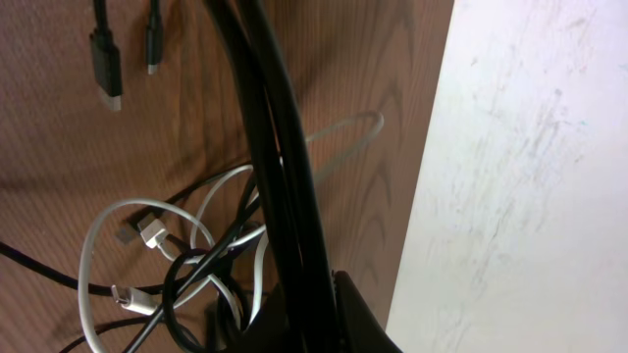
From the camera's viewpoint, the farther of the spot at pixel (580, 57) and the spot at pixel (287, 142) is the spot at pixel (580, 57).
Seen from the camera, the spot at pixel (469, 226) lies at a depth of 487 mm.
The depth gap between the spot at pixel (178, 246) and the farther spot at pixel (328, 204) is 118 mm.
